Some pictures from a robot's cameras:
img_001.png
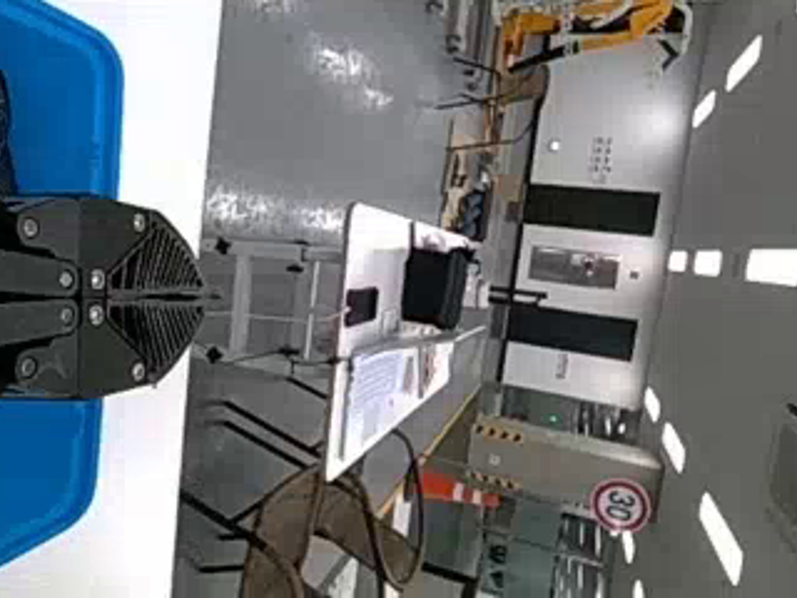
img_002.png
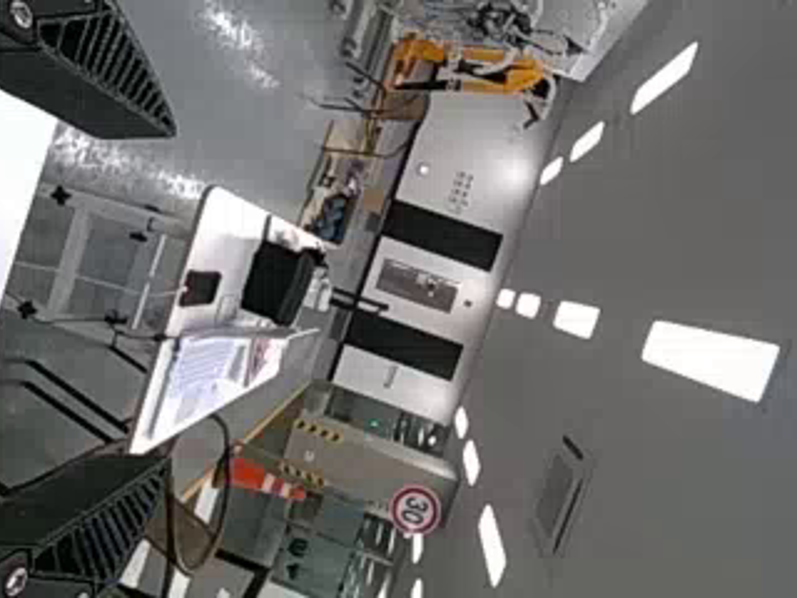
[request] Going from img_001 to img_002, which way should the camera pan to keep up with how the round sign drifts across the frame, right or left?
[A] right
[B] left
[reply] [B]
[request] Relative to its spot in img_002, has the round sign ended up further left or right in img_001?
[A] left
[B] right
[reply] [B]
